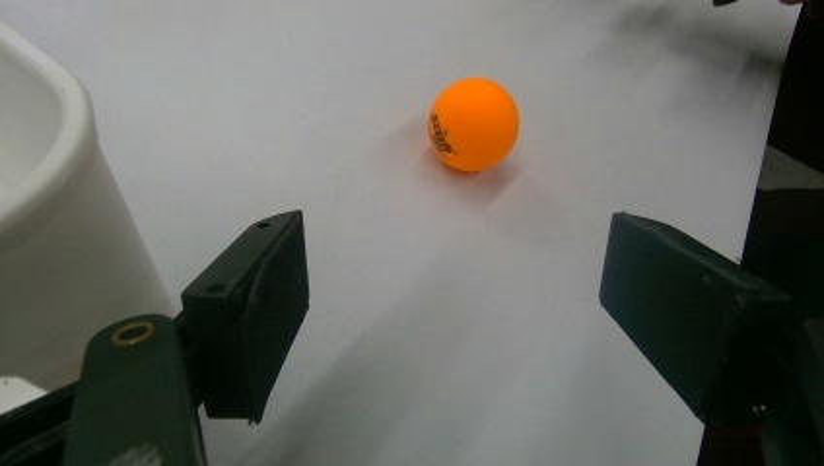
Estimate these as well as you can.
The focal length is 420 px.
What does the orange ball measure across, in inches?
It's about 1.5 inches across.

